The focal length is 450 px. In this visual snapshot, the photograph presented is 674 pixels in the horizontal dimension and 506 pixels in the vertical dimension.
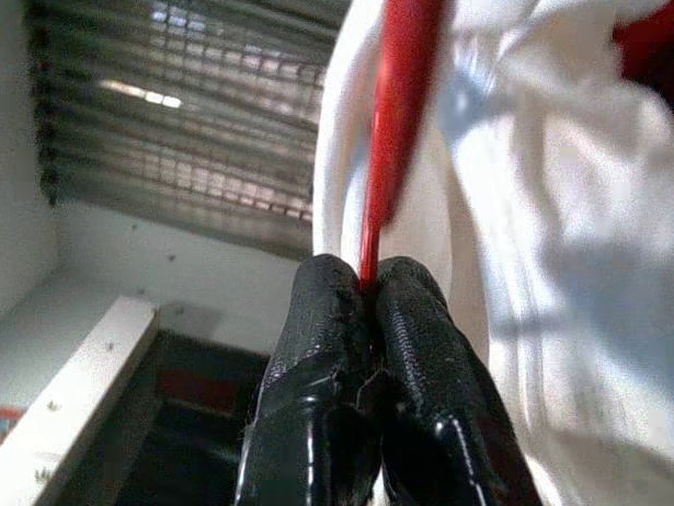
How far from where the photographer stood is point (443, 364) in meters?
0.063

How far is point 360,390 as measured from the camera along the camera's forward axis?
6.1cm

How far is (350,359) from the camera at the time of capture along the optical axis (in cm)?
6.3

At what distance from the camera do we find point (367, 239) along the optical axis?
88 mm

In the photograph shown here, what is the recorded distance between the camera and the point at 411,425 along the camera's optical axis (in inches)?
2.35

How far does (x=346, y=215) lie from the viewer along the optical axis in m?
0.126

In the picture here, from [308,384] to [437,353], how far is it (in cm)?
1.9

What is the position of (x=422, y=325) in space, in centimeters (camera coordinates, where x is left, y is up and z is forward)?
(-1.3, -1.1, 6.8)

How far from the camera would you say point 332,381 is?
0.059 m

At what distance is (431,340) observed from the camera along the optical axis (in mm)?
66

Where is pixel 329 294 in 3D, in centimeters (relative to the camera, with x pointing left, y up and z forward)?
(0.1, -0.7, 7.5)

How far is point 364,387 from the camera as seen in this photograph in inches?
2.44

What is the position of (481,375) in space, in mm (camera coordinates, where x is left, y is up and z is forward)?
(-21, -18, 64)

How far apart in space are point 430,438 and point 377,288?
3.2cm
